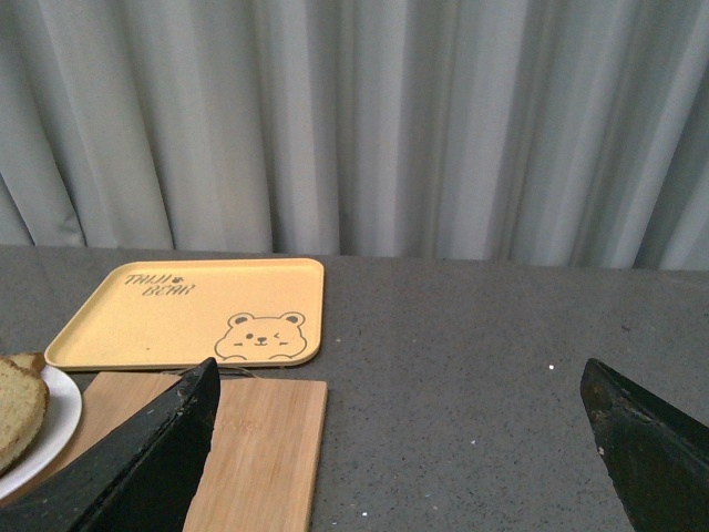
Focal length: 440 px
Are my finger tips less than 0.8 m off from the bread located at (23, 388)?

Yes

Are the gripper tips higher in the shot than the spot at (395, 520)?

Yes

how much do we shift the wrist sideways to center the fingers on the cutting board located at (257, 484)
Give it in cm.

8.5 cm to the left

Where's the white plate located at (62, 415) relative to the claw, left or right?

Left

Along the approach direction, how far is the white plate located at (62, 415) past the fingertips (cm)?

21.6 cm

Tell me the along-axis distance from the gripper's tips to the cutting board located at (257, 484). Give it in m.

0.138 m

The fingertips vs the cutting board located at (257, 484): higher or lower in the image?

Higher

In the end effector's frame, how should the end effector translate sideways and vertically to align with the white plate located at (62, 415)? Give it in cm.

28.8 cm to the left; 25.8 cm down

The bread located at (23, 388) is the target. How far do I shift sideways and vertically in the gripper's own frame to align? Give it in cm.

30.6 cm to the left; 21.7 cm down

